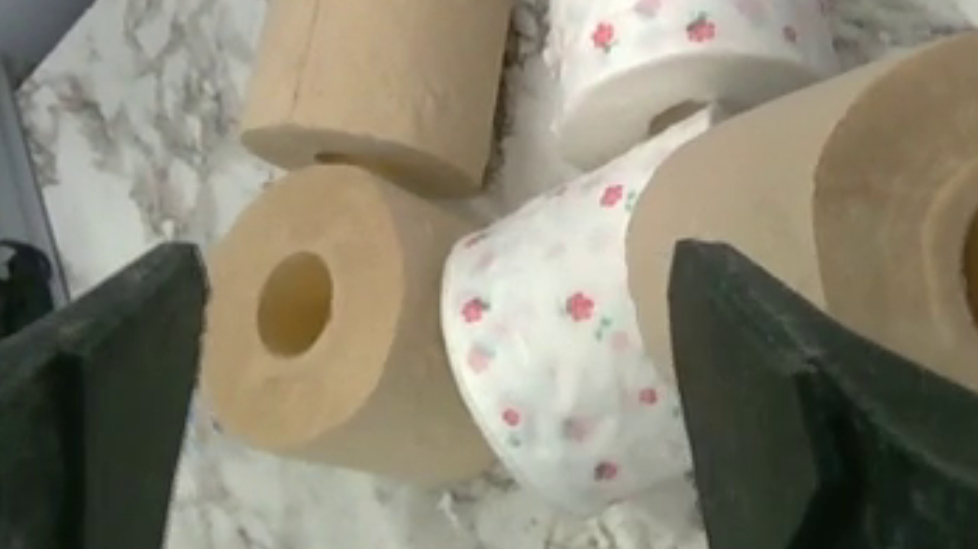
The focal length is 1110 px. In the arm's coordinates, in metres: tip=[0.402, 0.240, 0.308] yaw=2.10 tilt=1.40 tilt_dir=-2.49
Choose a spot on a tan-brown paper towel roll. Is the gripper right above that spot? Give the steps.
Tan-brown paper towel roll: at (976, 203)
Where the gripper would land: (935, 512)
Offset right in the picture ≈ 0.053 m
Offset up in the picture ≈ 0.042 m
Picture right, in the arm's axes = (cos(yaw), sin(yaw)) = (cos(2.10), sin(2.10)) = (-0.505, 0.863)
Picture up, in the arm's axes = (-sin(yaw), cos(yaw)) = (-0.863, -0.505)
Move = offset right × picture right + offset up × picture up = 0.053 × (-0.505, 0.863) + 0.042 × (-0.863, -0.505) = (-0.063, 0.025) m
Target = tip + move = (0.402, 0.240) + (-0.063, 0.025) = (0.339, 0.265) m
Length of the move = √((-0.063)² + 0.025²) = 0.068 m
Lined up (within 0.02 m)? 0.068 ≥ 0.02, so no
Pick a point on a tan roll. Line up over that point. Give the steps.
Tan roll: at (323, 351)
Where the gripper would land: (935, 512)
Offset right in the picture ≈ -0.184 m
Offset up in the picture ≈ 0.061 m
Picture right, in the arm's axes = (cos(yaw), sin(yaw)) = (cos(2.10), sin(2.10)) = (-0.505, 0.863)
Picture up, in the arm's axes = (-sin(yaw), cos(yaw)) = (-0.863, -0.505)
Move = offset right × picture right + offset up × picture up = -0.184 × (-0.505, 0.863) + 0.061 × (-0.863, -0.505) = (0.040, -0.190) m
Target = tip + move = (0.402, 0.240) + (0.040, -0.190) = (0.442, 0.050) m
Length of the move = √(0.040² + (-0.190)²) = 0.194 m
Lined up to begin with (within 0.02 m)? 0.194 ≥ 0.02, so no
